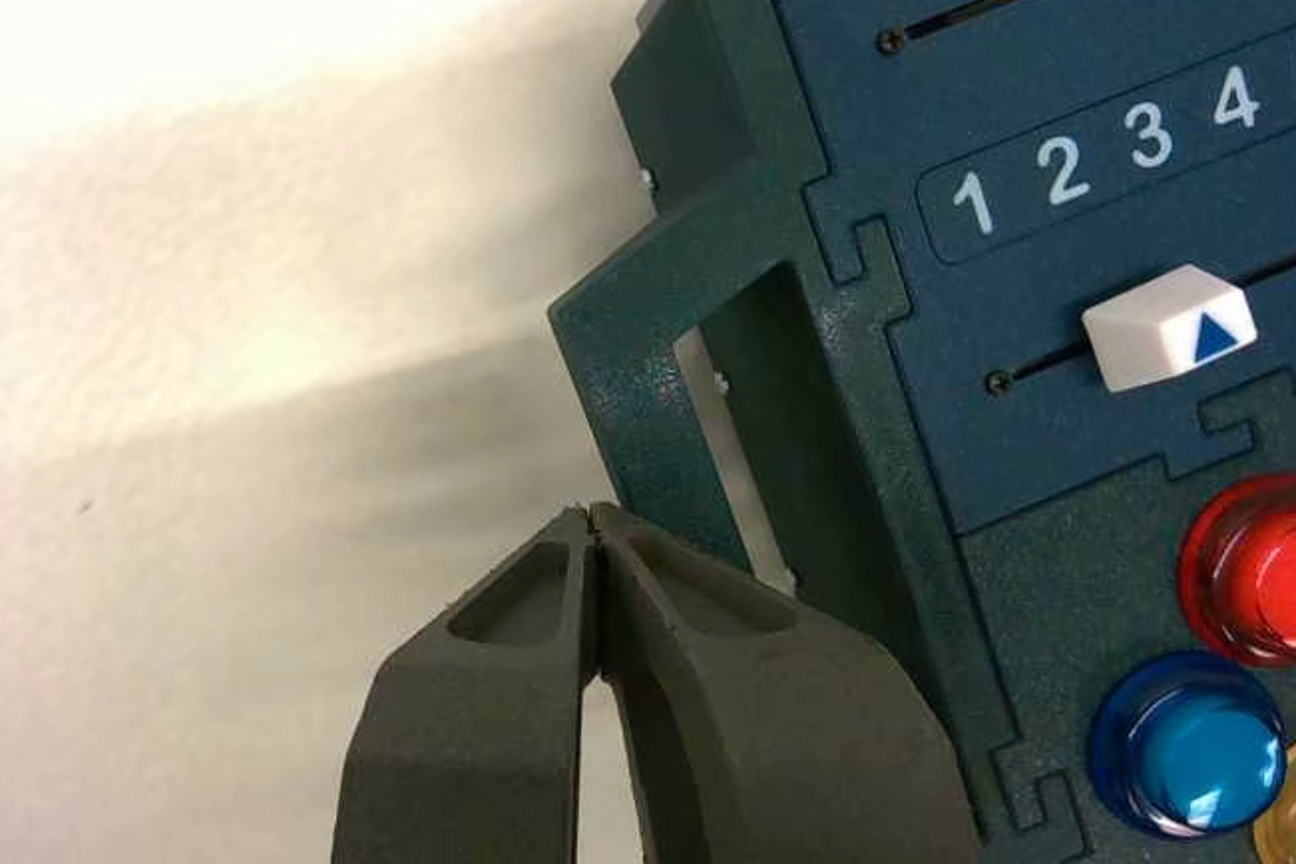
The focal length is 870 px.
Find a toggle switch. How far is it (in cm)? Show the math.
Position in the image: (1167, 327)
Edge pixels: (1151, 282), (1188, 370)
Size in the image = √((1188 − 1151)² + (370 − 282)²) = 95 px
Physical size ≈ 1.5 cm
Distance = focal length × physical size / size in the image = 870 × 1.5 / 95 = 13.7 cm
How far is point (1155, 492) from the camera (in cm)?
14.2
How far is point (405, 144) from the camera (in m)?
0.225
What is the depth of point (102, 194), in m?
0.223
